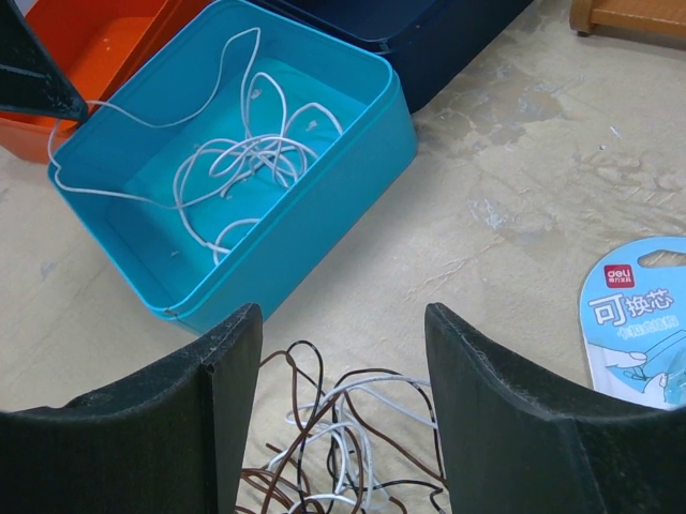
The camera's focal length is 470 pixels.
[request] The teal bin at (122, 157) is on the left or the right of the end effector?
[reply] left
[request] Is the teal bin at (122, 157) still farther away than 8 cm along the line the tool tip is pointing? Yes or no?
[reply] yes
